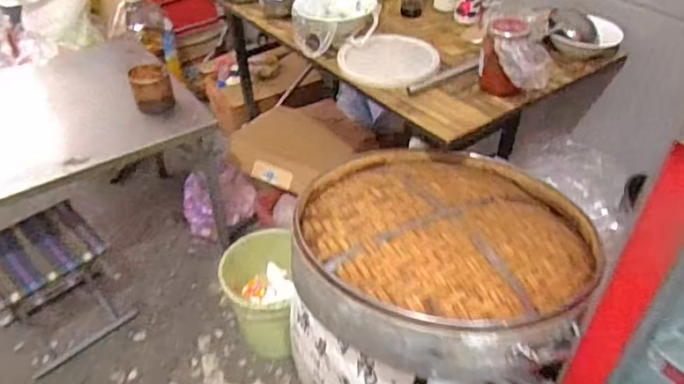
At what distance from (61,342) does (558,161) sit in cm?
137.2

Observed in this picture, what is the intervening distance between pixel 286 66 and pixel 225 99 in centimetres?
25.9

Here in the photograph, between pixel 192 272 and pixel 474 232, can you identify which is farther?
pixel 192 272

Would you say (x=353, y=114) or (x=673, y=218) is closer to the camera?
(x=673, y=218)

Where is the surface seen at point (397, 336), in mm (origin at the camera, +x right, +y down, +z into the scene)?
(73, 192, 735)

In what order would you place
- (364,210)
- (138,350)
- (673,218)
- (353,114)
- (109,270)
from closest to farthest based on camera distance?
(673,218), (364,210), (138,350), (109,270), (353,114)

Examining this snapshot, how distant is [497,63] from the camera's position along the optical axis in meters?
1.058

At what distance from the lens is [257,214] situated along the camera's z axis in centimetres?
169.0

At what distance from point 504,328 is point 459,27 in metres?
0.847

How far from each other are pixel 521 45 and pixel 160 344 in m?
1.150

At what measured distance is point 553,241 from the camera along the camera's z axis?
2.826ft

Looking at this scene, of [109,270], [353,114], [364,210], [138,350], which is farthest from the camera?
[353,114]

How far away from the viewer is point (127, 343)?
58.05 inches

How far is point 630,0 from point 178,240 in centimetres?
138.5

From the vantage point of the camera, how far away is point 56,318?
1522mm

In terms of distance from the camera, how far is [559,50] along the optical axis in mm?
1241

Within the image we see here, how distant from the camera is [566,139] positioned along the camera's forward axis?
1402 mm

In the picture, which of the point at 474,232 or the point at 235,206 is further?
the point at 235,206

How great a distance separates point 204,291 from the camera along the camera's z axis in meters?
1.592

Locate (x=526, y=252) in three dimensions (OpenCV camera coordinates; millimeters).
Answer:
(270, 88, 808)

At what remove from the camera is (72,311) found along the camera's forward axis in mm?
1533

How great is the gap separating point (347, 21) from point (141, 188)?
3.295 ft

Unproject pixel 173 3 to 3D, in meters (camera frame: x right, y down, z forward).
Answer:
(-0.747, -0.833, 2.442)
